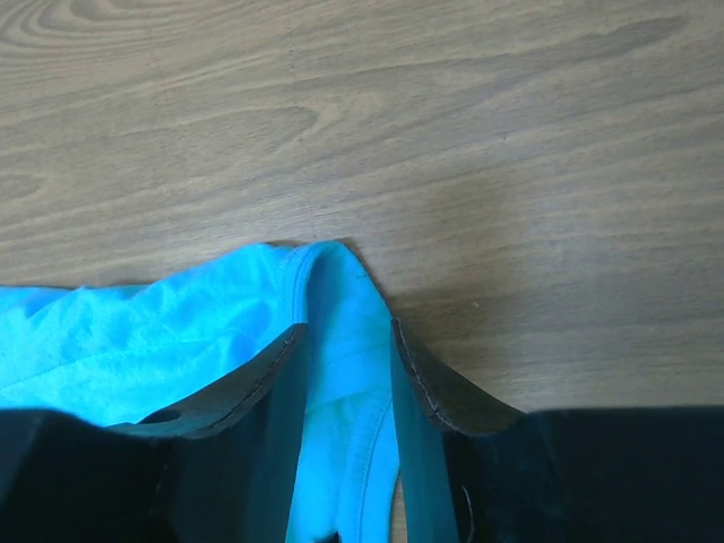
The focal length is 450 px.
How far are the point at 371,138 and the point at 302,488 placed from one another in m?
0.152

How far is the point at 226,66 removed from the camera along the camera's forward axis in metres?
0.195

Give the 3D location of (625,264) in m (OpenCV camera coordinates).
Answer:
(0.095, -0.004, 0.162)

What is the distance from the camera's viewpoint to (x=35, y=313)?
0.728ft

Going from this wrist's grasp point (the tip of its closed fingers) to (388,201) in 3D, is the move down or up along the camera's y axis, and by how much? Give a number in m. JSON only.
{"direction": "up", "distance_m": 0.049}

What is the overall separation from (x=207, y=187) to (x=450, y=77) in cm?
11.5

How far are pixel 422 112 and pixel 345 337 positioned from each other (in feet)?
0.313

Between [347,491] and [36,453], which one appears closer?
[36,453]

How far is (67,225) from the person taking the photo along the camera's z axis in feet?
0.735

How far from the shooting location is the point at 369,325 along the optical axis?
185mm

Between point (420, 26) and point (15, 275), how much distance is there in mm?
238

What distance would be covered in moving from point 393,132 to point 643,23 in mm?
95

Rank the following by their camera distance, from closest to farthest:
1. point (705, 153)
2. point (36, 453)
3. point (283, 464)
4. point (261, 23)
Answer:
point (36, 453), point (283, 464), point (705, 153), point (261, 23)

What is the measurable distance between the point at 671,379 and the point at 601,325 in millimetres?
31

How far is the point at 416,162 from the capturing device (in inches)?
7.01

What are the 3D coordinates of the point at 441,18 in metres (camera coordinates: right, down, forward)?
(0.030, -0.099, 0.171)

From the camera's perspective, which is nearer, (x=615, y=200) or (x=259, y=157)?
(x=615, y=200)

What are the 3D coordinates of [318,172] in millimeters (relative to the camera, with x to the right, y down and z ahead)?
(-19, -43, 188)

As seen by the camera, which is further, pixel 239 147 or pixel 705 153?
pixel 239 147

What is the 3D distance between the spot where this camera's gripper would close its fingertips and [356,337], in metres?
0.036

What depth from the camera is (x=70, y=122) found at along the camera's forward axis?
0.218 m

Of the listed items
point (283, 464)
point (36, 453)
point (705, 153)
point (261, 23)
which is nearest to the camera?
point (36, 453)

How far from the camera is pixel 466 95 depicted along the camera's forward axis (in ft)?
0.561

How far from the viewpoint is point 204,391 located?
0.089 m

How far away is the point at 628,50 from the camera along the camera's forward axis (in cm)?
15.6

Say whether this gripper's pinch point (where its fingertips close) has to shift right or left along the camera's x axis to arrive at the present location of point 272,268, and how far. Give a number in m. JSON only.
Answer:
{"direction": "left", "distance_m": 0.033}

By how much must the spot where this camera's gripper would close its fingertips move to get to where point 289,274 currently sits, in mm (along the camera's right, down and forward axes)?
(-25, -19, 33)
